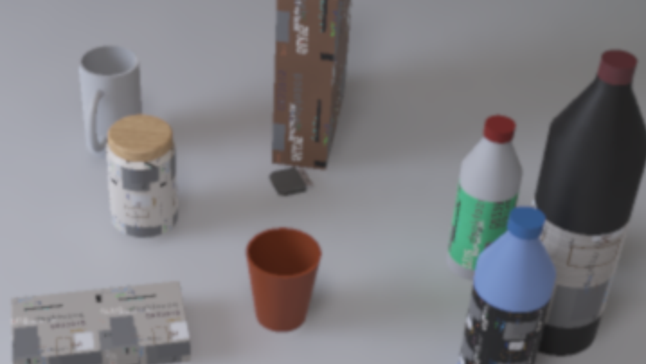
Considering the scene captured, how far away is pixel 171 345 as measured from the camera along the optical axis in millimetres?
1116

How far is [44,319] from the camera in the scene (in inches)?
44.38

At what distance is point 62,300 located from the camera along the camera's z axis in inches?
45.27

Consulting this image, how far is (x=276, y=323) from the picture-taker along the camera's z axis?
45.82 inches

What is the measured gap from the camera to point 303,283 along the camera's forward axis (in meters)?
1.13

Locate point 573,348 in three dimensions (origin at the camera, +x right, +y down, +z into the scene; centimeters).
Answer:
(24.3, 16.2, 116.5)

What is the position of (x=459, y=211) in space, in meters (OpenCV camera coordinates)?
(0.138, 0.030, 1.213)

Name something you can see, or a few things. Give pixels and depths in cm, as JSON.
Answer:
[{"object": "cup", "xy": [283, 294], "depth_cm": 113.1}, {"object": "mug", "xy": [108, 91], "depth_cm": 132.1}, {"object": "box", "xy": [312, 42], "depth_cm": 128.2}]

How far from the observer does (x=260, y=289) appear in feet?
3.73

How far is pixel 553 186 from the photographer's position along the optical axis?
1.06 metres

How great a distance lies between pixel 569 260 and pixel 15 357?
0.52 metres

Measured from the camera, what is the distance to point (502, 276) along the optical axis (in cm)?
103.7
